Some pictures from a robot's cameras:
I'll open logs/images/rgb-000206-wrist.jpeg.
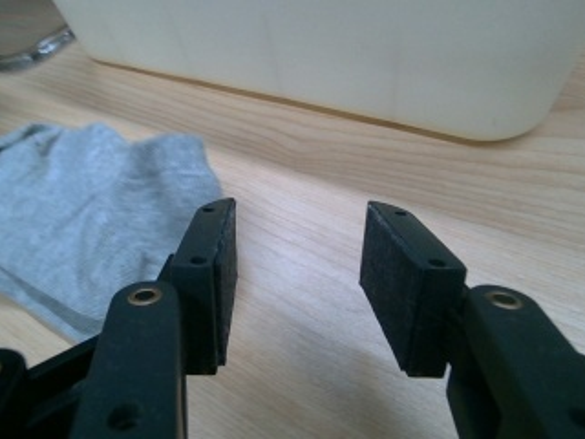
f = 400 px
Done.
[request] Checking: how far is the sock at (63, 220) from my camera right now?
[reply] The depth is 164 millimeters.
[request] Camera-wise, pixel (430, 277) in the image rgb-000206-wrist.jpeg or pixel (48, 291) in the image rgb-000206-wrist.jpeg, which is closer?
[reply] Pixel (430, 277) in the image rgb-000206-wrist.jpeg, by the look of it.
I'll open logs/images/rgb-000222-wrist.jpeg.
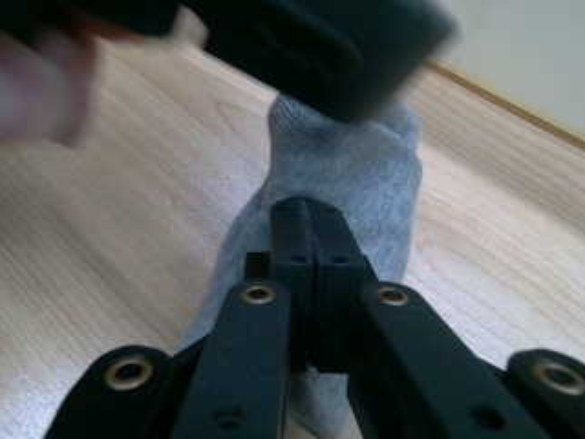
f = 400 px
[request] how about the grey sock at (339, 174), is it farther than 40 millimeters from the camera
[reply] Yep.
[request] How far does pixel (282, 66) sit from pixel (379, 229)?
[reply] Around 46 millimeters, point to point.
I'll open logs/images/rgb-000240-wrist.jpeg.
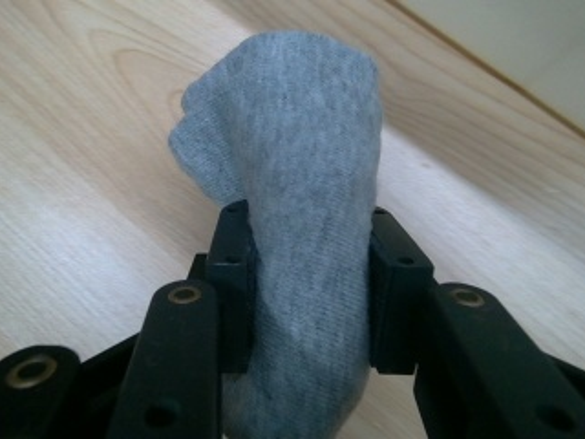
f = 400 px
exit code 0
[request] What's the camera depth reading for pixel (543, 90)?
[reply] Estimated at 145 millimeters.
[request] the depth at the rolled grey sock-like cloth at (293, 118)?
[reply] The rolled grey sock-like cloth at (293, 118) sits about 79 millimeters away.
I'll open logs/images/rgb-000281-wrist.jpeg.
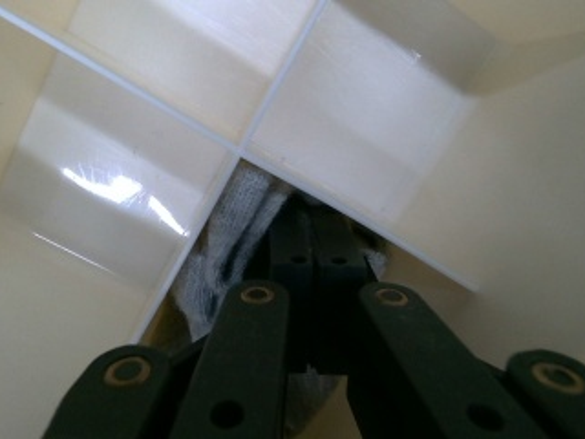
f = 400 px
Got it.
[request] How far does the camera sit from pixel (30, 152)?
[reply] 113 millimeters, roughly.
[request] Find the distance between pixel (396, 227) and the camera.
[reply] Roughly 131 millimeters.
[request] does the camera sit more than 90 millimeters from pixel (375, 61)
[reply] Yep.
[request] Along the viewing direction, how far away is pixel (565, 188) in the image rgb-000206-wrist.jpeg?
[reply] 152 millimeters, roughly.
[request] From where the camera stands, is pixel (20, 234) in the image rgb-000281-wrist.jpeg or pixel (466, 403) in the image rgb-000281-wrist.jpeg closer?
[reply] That would be pixel (466, 403) in the image rgb-000281-wrist.jpeg.
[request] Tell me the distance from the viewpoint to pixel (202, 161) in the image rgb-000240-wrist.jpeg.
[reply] Roughly 97 millimeters from the viewpoint.
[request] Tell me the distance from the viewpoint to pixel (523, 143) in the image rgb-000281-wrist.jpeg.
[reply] It's 99 millimeters away.
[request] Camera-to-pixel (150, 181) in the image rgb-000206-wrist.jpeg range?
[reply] That's 166 millimeters.
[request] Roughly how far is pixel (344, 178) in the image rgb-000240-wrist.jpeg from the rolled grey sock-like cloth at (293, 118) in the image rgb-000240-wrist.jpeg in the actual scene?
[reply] They're about 16 millimeters apart.
